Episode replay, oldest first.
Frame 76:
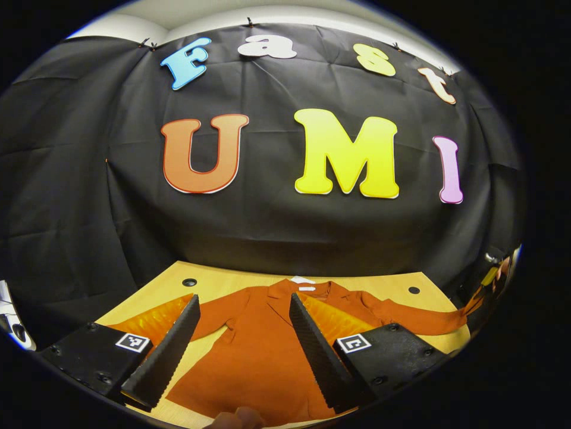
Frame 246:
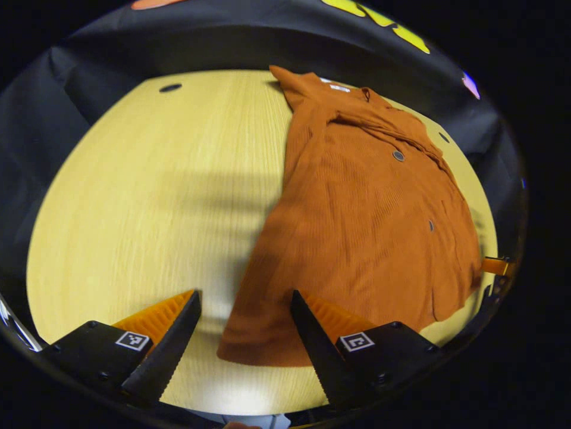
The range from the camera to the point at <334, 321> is 3.7 inches.
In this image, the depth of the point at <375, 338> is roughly 2.6 inches.
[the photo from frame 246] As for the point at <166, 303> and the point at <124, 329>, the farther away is the point at <166, 303>.
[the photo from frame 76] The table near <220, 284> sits 21.0 inches from the camera.
